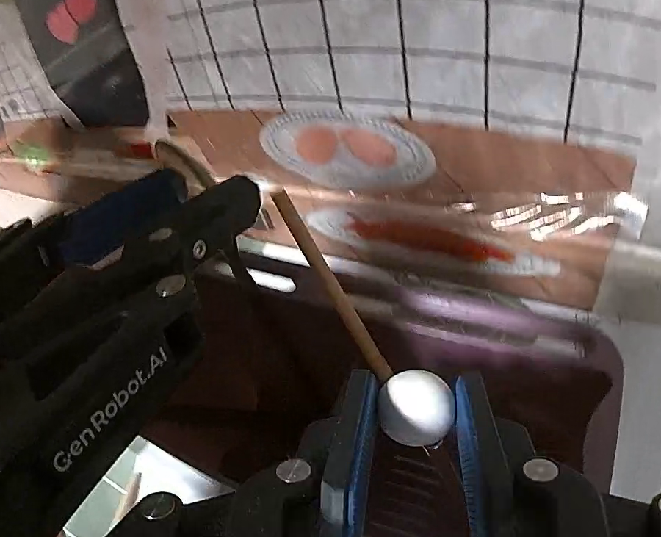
Query: Can you tell how far the spot at (69, 1) is from the camera, in m? Digits only.
Result: 0.258
Query: whether the spot at (408, 398) is farther from the viewer than the spot at (149, 363)
Write 1 for yes and 0 for no.
Result: 1
Query: In this picture, how far from the camera is the spot at (161, 274), in m? Digits only.
Result: 0.113
